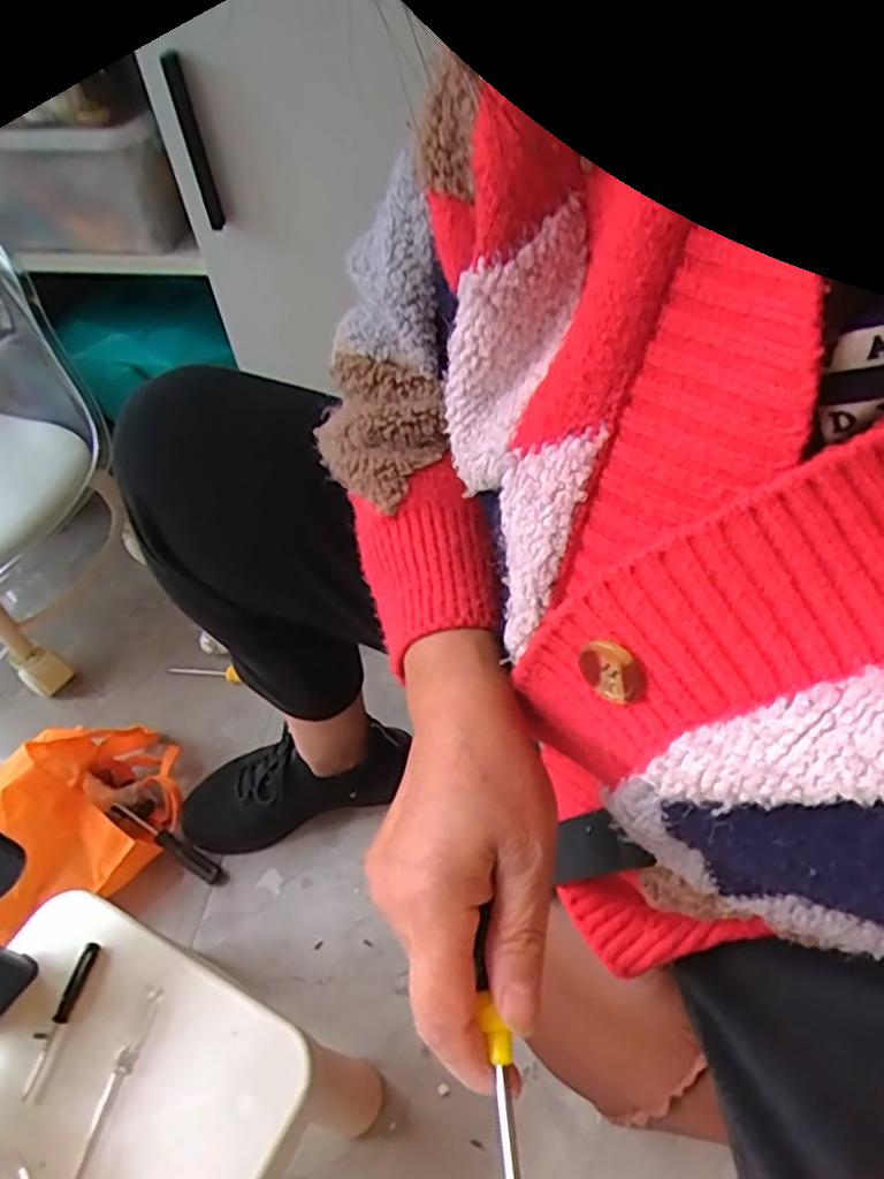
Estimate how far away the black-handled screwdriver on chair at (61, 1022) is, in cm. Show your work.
Edges: (90, 942), (22, 1100)
Real size ≈ 10.9 cm
Size in the image = √((90 - 22)² + (1100 - 942)²) = 172 px
Focal length ≈ 720 px
Depth = focal length × real size / size in the image = 720 × 10.9 / 172 = 45.6 cm
